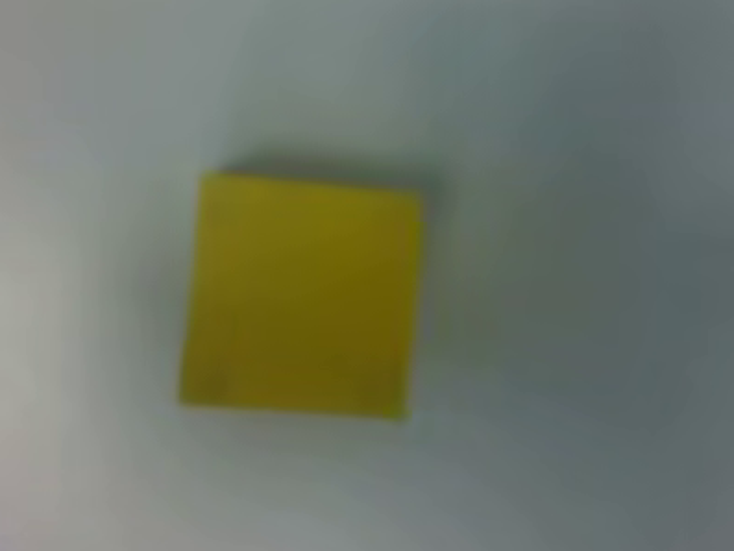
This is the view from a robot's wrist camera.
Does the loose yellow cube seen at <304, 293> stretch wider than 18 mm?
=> yes
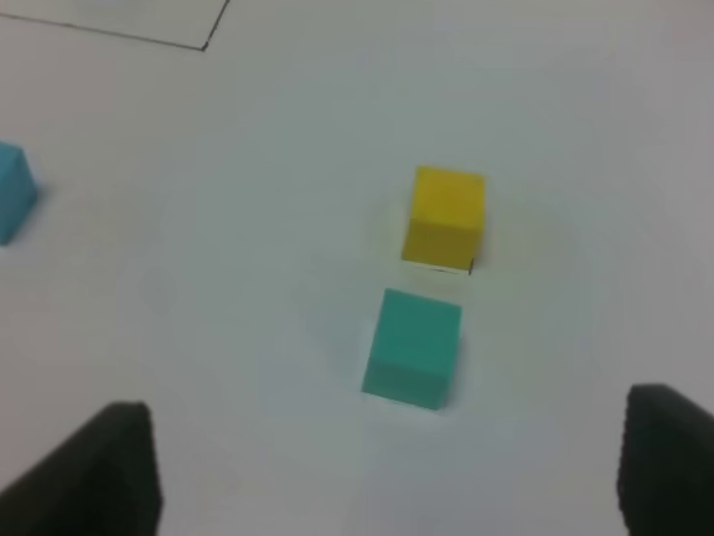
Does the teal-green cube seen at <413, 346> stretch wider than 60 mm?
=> no
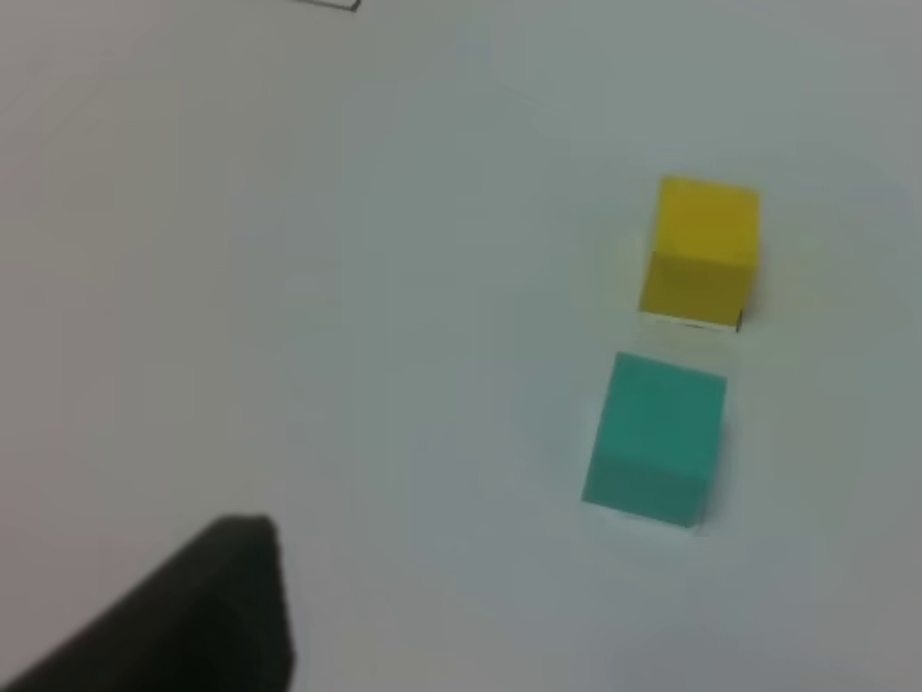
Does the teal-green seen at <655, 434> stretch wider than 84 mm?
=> no
